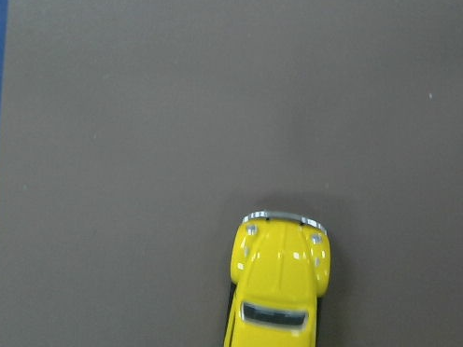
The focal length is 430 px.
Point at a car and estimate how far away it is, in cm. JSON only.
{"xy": [281, 248], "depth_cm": 20.5}
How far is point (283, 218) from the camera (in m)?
0.228
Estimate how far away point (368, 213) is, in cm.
22.8
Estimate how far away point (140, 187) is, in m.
0.234
